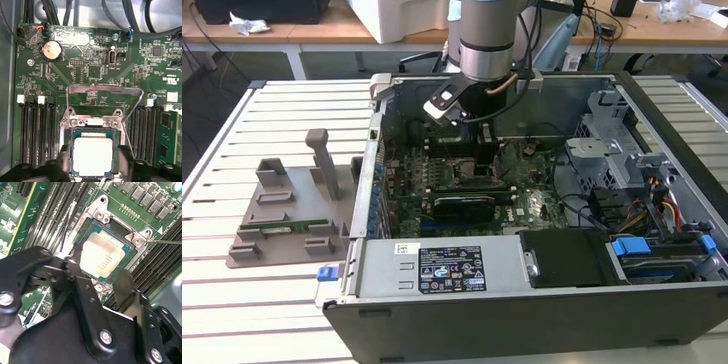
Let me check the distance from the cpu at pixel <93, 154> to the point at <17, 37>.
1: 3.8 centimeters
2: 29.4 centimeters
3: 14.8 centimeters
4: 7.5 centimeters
3
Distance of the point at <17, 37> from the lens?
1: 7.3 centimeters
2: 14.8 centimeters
2
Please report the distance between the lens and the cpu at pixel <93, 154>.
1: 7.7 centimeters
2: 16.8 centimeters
2
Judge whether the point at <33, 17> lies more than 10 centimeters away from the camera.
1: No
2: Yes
2
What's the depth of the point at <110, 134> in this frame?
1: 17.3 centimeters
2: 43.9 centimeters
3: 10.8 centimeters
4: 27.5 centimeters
1
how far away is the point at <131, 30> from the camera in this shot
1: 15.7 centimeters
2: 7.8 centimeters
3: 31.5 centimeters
1
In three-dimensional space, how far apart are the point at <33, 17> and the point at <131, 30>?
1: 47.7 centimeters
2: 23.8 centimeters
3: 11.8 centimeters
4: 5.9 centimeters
3
